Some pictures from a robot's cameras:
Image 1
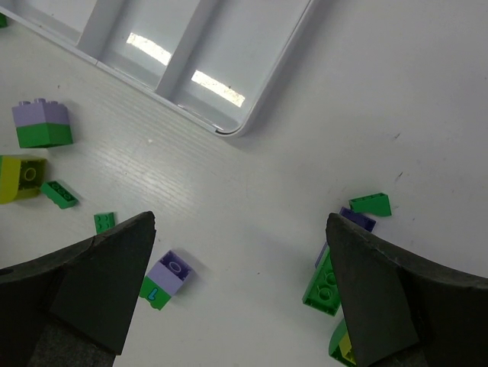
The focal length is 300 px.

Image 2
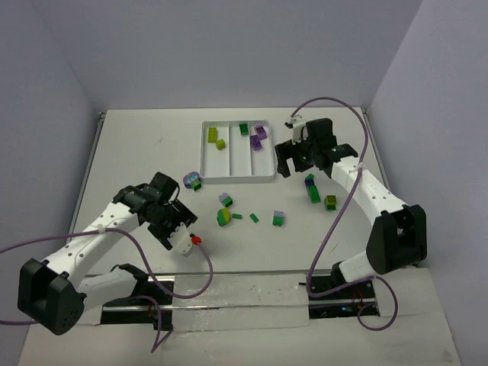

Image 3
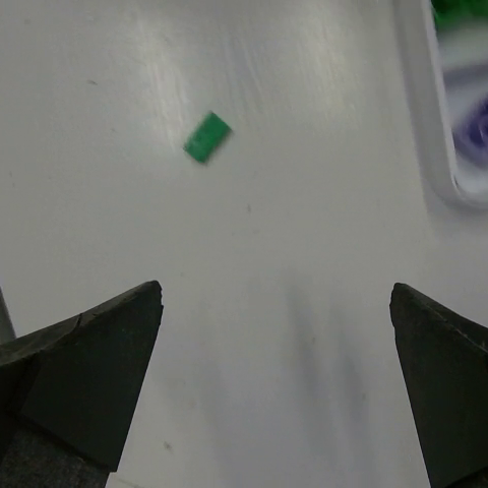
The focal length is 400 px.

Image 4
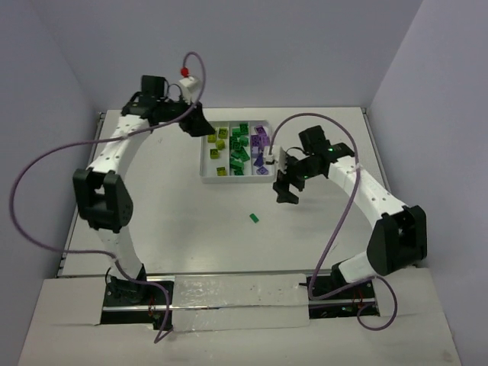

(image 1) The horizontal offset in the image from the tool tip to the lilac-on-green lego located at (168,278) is 70 mm left.
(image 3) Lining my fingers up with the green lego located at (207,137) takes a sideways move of 50 mm left.
